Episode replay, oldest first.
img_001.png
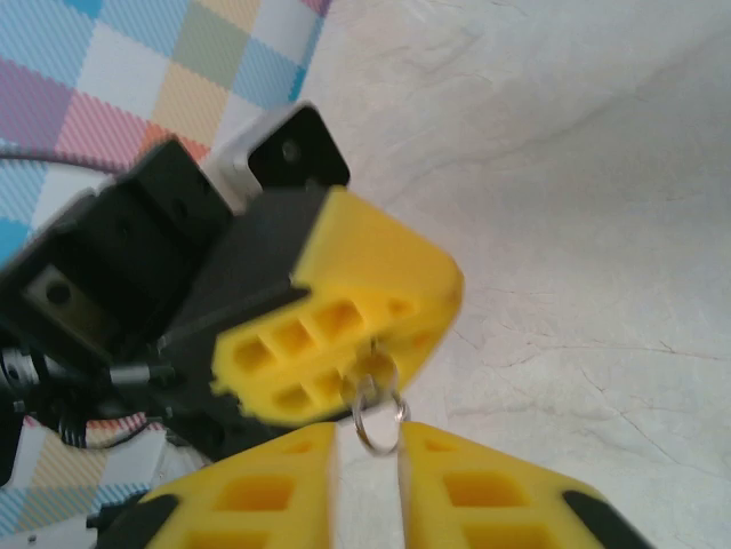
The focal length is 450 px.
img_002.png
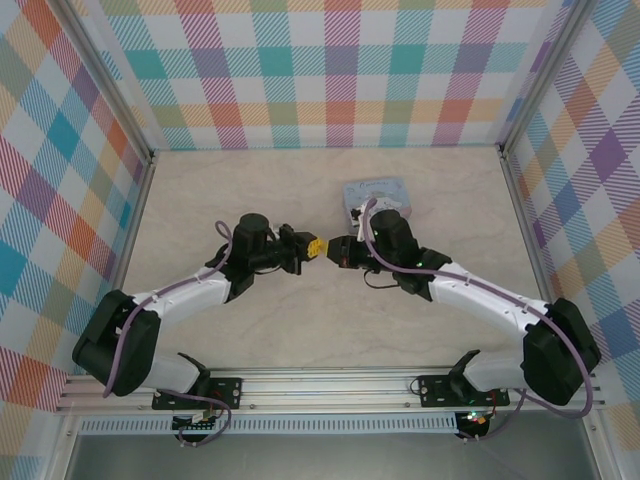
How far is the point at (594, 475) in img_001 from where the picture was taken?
23.1cm
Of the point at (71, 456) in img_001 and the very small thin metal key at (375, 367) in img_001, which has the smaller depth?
the very small thin metal key at (375, 367) in img_001
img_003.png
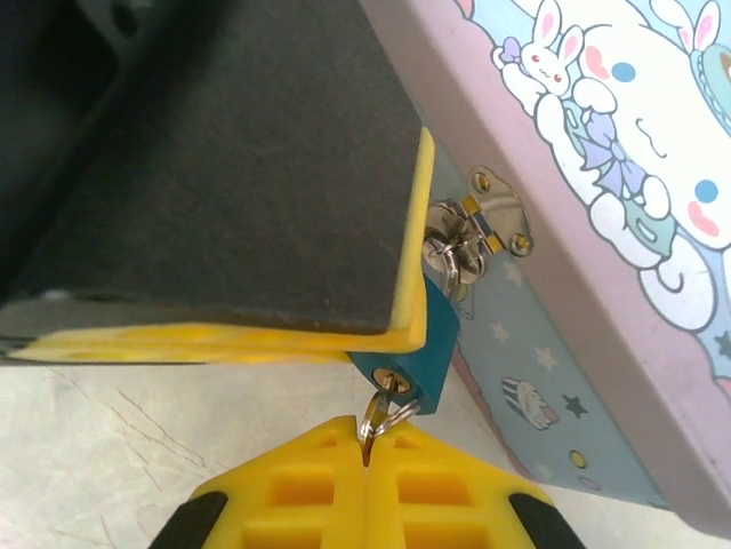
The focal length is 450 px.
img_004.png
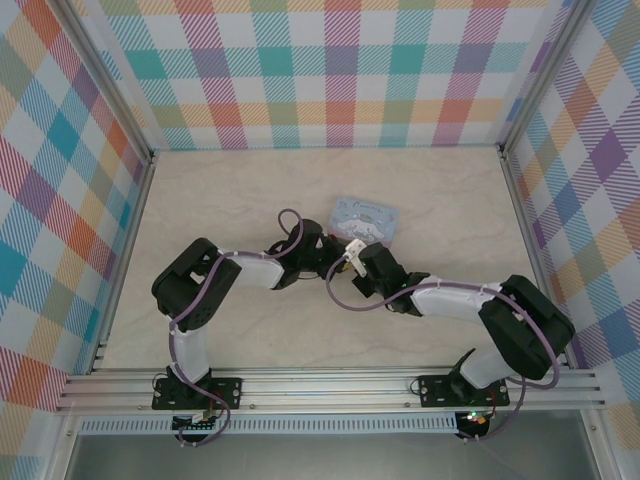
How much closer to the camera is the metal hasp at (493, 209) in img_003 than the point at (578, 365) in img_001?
15.7cm
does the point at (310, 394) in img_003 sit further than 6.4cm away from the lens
yes
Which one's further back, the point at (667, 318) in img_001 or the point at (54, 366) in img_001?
the point at (667, 318) in img_001
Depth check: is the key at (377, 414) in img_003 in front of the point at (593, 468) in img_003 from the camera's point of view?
yes
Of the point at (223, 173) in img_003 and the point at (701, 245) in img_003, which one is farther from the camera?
the point at (701, 245) in img_003
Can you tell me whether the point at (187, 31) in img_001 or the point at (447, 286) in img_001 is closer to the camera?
the point at (447, 286) in img_001
